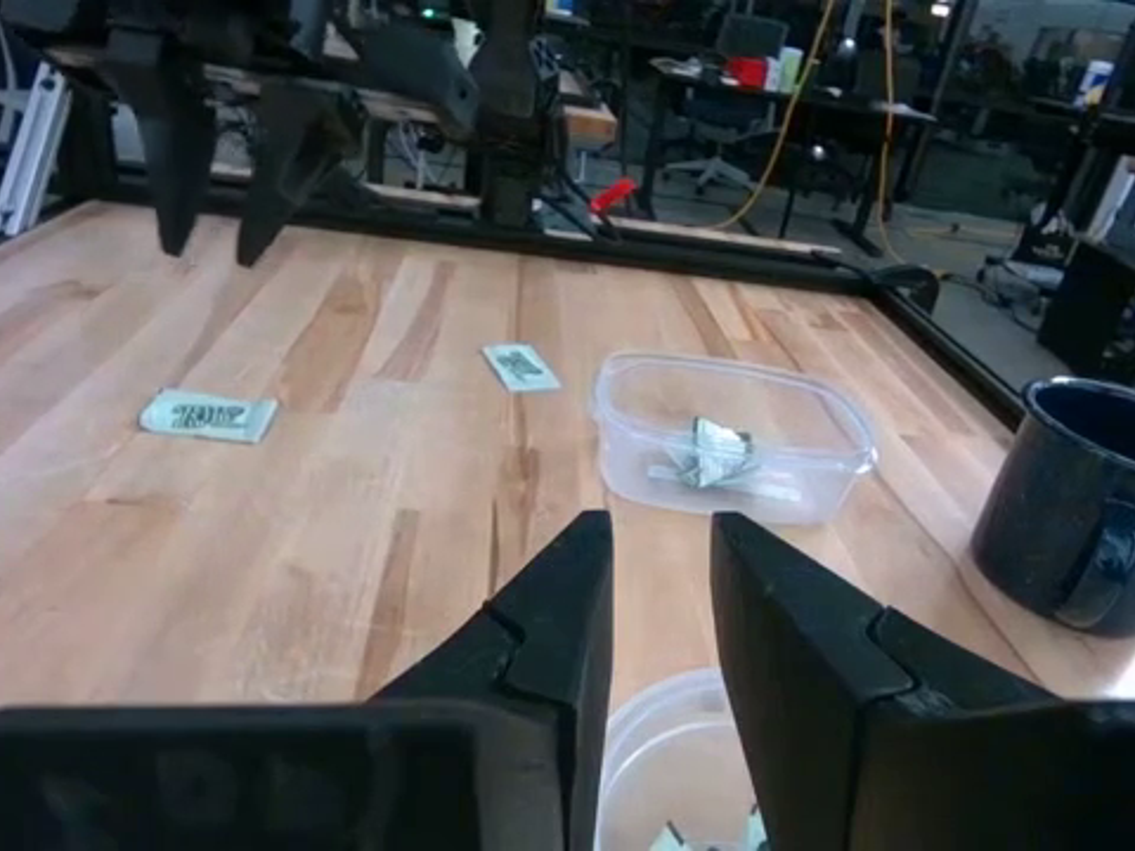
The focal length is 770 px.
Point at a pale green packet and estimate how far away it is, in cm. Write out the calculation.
Pixel: (192, 414)
Opposite edges: (145, 409), (270, 422)
Span in the image = √((270 − 145)² + (422 − 409)²) = 126 px
Physical span ≈ 6.2 cm
Distance from the camera = focal length × physical span ÷ span in the image = 770 × 6.2 ÷ 126 = 37.9 cm
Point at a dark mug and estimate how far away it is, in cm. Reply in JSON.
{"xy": [1121, 481], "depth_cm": 31.6}
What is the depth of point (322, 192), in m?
0.702
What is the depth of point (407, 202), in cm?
74.8
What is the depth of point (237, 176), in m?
0.725
